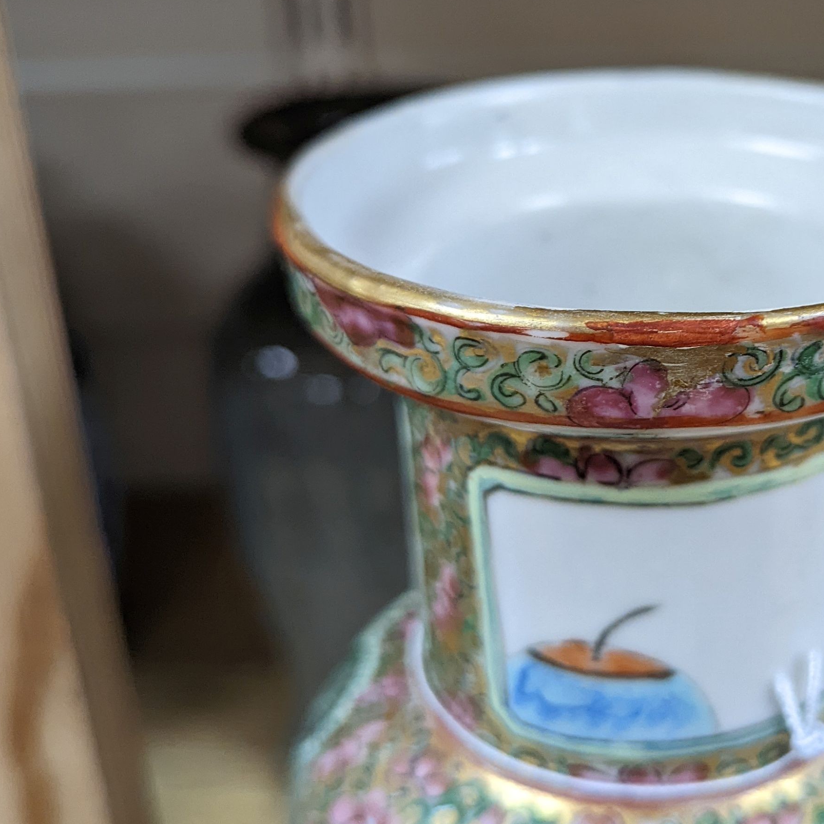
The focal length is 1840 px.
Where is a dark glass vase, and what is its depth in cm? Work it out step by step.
Pixel: (307, 448)
Opposite edges: (279, 109), (307, 704)
Size in pixels = sqrt((307 - 279)**2 + (704 - 109)**2) = 596 px
Physical size ~ 11.2 cm
Depth = focal length * physical size / size in pixels = 1840 * 11.2 / 596 = 34.6 cm
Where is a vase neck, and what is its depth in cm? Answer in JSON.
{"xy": [648, 585], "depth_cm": 21.9}
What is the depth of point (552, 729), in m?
0.230
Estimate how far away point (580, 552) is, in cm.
21.9
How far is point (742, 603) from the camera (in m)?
0.222
